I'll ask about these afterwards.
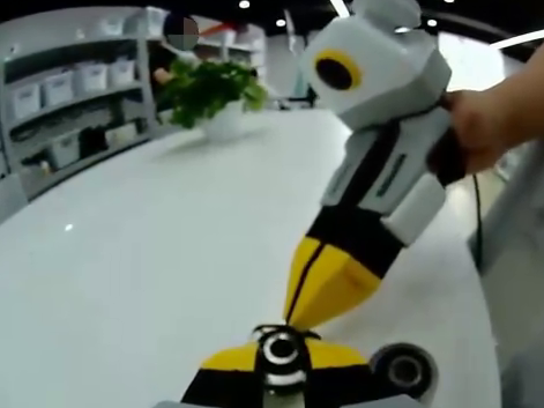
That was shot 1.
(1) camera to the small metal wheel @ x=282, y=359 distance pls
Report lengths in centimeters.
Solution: 10.6 cm
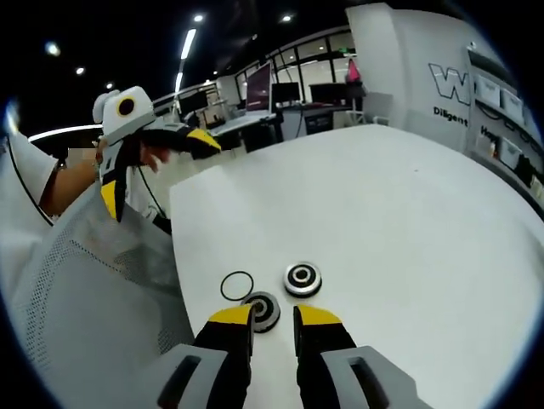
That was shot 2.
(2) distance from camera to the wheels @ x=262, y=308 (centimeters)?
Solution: 16.1 cm
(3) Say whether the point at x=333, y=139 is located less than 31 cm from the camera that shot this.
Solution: No
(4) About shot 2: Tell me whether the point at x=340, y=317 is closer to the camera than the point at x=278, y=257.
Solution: Yes
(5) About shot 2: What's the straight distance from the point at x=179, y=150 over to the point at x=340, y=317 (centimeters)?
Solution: 26.7 cm
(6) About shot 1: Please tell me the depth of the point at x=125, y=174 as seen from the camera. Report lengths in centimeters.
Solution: 59.1 cm
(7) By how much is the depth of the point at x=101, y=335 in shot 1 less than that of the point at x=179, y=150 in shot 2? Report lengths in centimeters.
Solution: 5.0 cm
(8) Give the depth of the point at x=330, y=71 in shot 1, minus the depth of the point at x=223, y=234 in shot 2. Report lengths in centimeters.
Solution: -17.5 cm
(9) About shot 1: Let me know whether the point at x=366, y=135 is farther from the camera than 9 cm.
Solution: Yes
